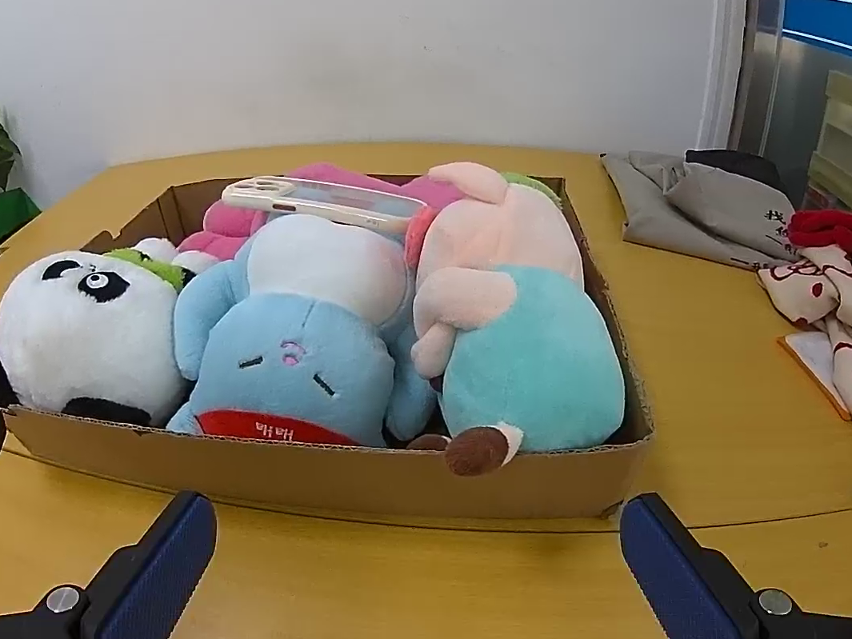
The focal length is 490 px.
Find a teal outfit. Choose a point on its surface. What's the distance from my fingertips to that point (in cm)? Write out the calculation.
Where the fingertips would meet: at (422, 483), depth ≈ 12.9 cm
Teal outfit: at (542, 368), depth ≈ 21.3 cm
Forward = object depth − fingertip depth = 21.3 − 12.9 = 8.4 cm
Right of the fingertips ≈ 5.4 cm
Down from the fingertips ≈ -2.8 cm
Total distance = √(forward² + right² + down²) = √(8.4² + 5.4² + (-2.8)²) = 10.4 cm
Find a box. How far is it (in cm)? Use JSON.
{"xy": [578, 484], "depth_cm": 23.7}
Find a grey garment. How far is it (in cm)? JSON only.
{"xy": [694, 209], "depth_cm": 54.1}
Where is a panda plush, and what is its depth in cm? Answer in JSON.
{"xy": [80, 339], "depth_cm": 23.6}
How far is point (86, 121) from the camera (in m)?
0.854
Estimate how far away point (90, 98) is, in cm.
82.0
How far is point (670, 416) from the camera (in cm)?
33.3
